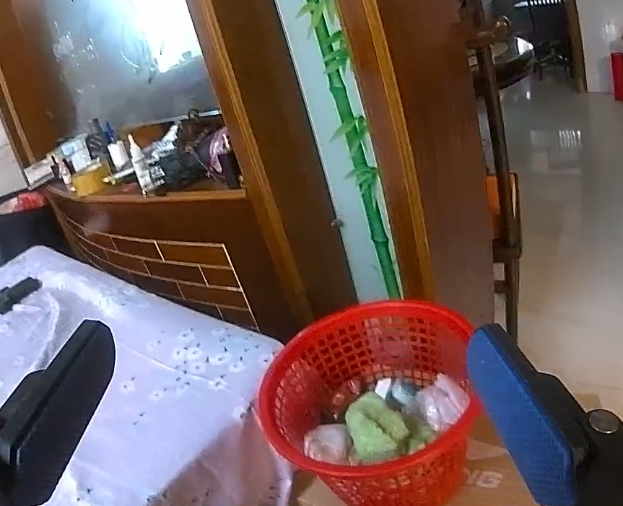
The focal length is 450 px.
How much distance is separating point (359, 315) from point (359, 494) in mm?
190

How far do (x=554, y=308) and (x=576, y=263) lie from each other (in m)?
0.293

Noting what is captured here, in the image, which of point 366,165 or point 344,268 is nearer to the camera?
point 366,165

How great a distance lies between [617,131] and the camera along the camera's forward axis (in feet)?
7.840

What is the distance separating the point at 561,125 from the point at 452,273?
273.5cm

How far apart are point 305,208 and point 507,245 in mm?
519

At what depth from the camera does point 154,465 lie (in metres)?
0.379

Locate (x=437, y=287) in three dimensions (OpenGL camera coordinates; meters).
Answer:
(0.176, -0.051, -0.606)

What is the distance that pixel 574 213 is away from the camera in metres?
1.830

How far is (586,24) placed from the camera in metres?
2.780

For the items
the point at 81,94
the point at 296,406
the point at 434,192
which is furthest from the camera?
the point at 81,94

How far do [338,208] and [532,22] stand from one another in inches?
162.51

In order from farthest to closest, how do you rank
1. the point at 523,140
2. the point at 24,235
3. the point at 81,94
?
the point at 523,140 → the point at 24,235 → the point at 81,94

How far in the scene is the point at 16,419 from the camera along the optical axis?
6.9 centimetres

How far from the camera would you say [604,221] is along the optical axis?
1697 millimetres

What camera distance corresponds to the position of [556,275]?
1.536m

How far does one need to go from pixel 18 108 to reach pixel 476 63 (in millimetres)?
1526

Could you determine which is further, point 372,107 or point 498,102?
point 498,102

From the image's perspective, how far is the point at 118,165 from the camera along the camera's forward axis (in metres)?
1.056

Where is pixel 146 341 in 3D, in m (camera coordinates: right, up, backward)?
(-0.220, -0.123, -0.564)

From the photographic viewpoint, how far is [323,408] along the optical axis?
46.0cm

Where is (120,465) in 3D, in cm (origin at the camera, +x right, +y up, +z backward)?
(-18.7, -22.0, -38.2)

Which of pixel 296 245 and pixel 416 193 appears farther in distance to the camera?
pixel 296 245
